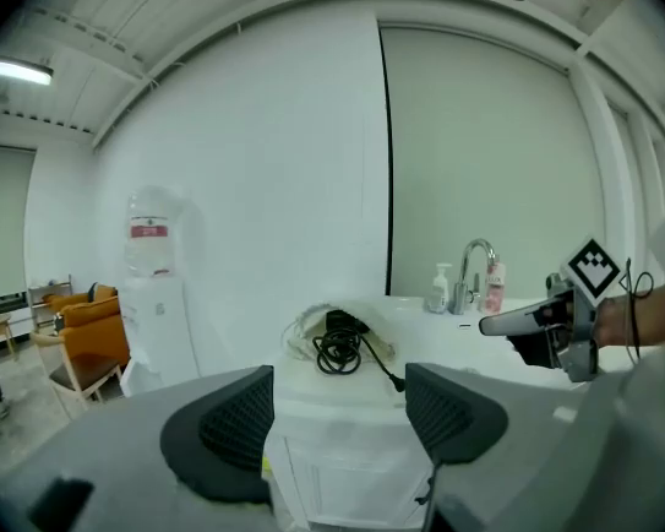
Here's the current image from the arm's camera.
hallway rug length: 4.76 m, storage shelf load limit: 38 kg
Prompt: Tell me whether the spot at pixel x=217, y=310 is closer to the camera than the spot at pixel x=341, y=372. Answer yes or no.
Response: no

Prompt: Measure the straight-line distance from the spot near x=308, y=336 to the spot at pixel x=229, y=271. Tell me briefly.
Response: ~0.648 m

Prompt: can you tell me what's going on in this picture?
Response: a gripper faces a white counter with a coiled black cable on it, next to a sink area with a faucet and pump bottles, while a water dispenser and some orange seating sit off to the left.

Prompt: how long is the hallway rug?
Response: the hallway rug is 4.76 m long.

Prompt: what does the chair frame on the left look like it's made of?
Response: light-colored wood

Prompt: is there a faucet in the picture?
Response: yes, there is

